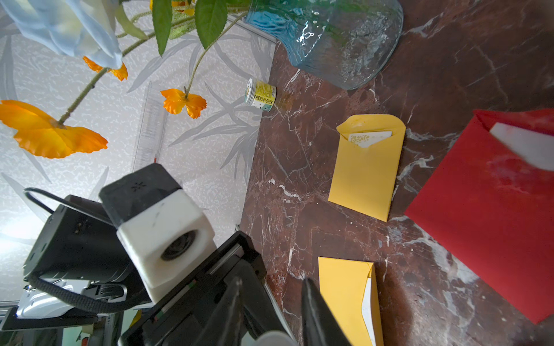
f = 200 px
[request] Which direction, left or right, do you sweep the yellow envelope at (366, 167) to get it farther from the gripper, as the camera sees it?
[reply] right
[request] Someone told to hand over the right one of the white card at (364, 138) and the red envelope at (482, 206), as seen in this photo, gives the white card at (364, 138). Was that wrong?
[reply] yes
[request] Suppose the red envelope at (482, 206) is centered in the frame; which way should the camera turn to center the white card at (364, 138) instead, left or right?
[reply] left
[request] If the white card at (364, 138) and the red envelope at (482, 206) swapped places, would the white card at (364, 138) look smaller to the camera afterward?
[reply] no
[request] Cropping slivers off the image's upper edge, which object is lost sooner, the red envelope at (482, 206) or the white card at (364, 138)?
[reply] the white card
